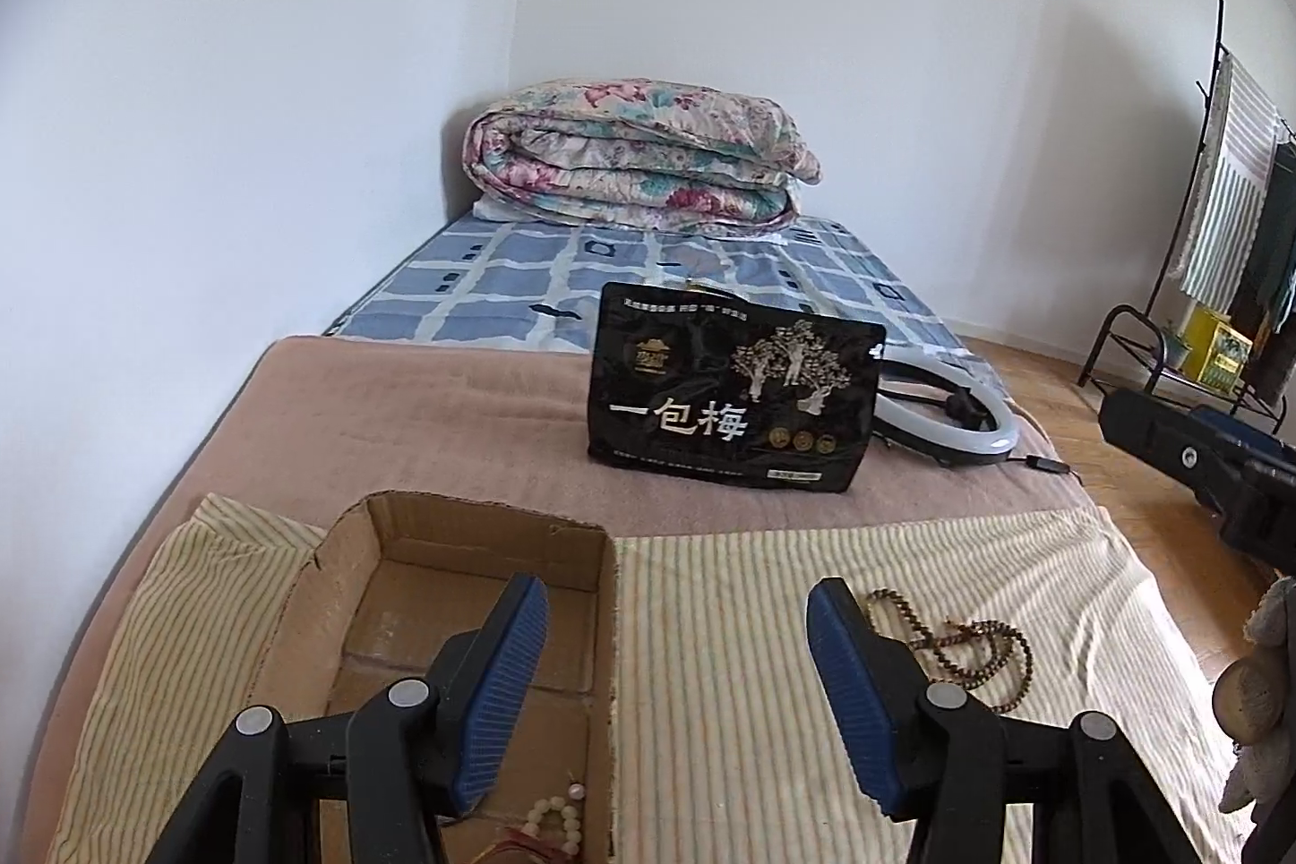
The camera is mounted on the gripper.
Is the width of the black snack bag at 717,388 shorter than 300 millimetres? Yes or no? yes
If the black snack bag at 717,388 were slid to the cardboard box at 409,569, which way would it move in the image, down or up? down
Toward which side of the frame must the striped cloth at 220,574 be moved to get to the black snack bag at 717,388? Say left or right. right
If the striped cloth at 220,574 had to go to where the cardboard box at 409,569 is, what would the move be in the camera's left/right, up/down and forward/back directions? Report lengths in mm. 148 right, 9 up, 44 forward
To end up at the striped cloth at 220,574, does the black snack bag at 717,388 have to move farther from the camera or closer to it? closer
